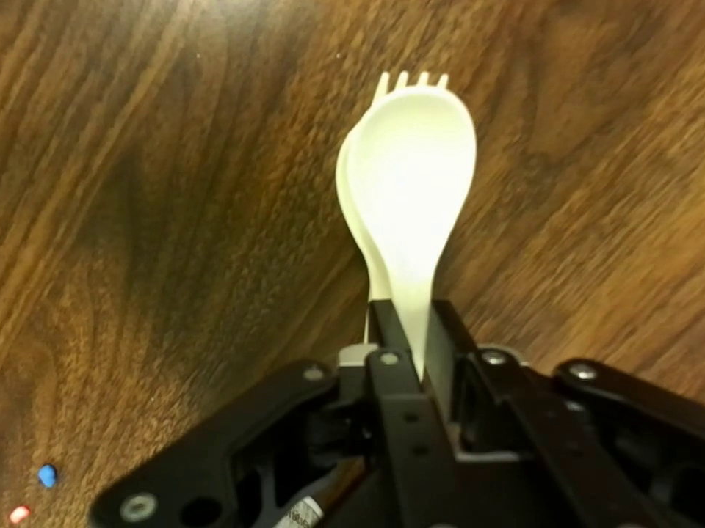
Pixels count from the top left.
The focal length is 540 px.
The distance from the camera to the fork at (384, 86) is 172mm.
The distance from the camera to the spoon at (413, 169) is 163mm.
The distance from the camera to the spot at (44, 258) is 187mm.
